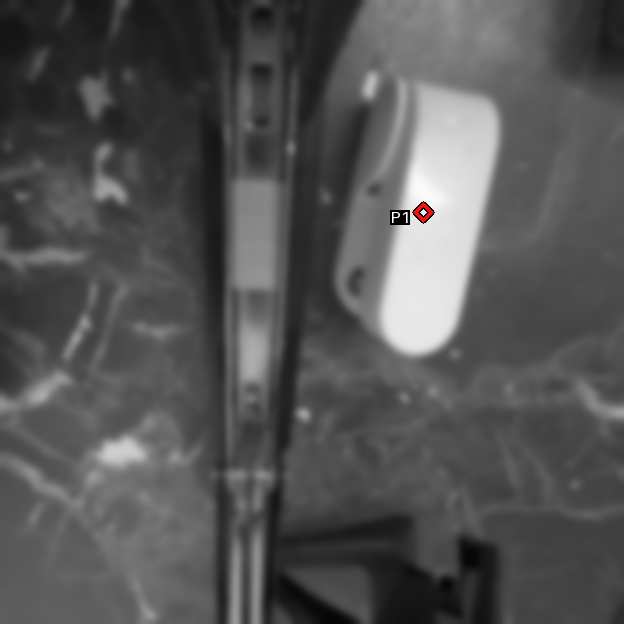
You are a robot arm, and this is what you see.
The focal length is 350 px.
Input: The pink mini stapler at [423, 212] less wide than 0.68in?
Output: No.
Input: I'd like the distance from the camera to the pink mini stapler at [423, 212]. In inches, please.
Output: 3
